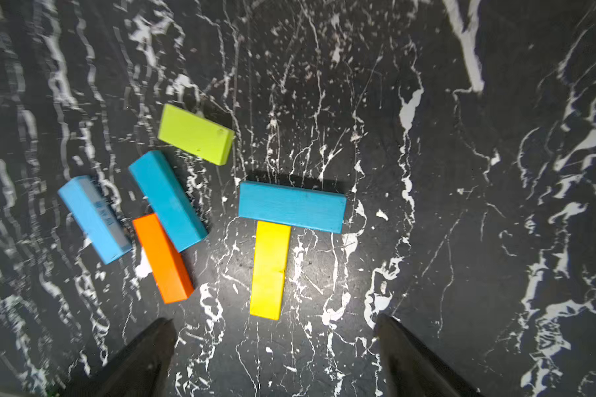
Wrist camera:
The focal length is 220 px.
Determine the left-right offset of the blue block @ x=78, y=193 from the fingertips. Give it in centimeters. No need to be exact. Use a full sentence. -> The lateral shift required before the jaws line up with the blue block @ x=78, y=193 is 20 cm left.
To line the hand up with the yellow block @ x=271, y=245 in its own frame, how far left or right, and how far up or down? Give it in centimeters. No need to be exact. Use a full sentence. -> It's 1 cm left and 4 cm down in the gripper's frame.
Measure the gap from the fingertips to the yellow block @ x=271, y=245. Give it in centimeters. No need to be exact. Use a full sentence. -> The distance from the fingertips to the yellow block @ x=271, y=245 is 11 cm.
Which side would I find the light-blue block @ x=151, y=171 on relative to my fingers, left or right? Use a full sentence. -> The side of the gripper that the light-blue block @ x=151, y=171 is on is the left.
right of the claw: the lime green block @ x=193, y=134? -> No
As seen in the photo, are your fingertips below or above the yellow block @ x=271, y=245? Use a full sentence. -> The fingertips appear below the yellow block @ x=271, y=245 in the photo.
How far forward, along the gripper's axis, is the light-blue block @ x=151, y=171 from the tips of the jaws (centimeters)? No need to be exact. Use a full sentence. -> Projected onto the approach axis, the distance from the fingertips to the light-blue block @ x=151, y=171 comes to 13 cm.
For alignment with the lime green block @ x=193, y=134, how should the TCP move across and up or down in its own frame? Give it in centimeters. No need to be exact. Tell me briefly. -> It's 7 cm left and 5 cm up.
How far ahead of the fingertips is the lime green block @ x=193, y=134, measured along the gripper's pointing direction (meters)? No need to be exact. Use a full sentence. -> Projected onto the approach axis, the distance from the fingertips to the lime green block @ x=193, y=134 comes to 0.13 m.
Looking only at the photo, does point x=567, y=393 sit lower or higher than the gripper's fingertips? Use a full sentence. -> Point x=567, y=393 is lower in the photo.
